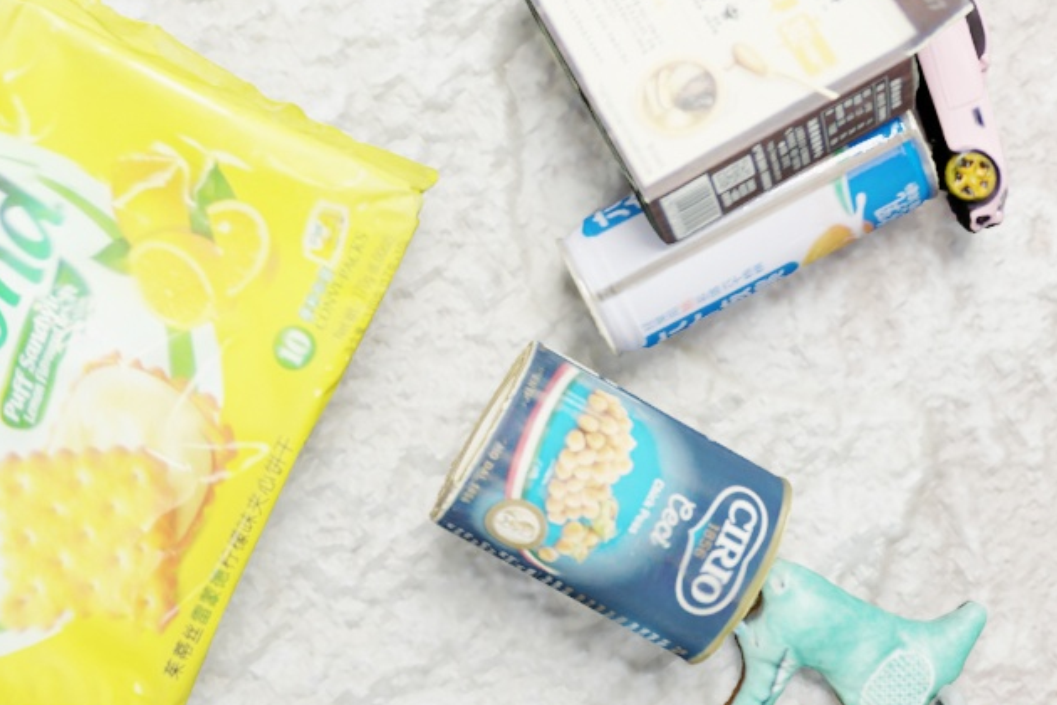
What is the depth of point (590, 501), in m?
0.52
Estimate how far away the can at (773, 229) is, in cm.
56.7
